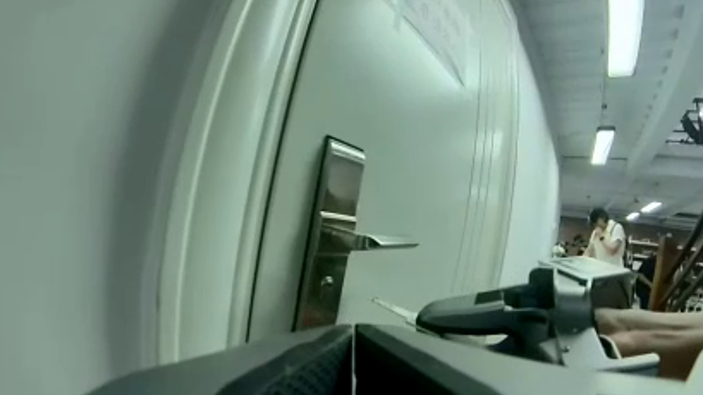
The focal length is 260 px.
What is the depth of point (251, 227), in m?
0.27
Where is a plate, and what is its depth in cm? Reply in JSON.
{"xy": [336, 230], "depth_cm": 34.4}
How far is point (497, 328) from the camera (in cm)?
17.7
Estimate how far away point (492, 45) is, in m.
0.78
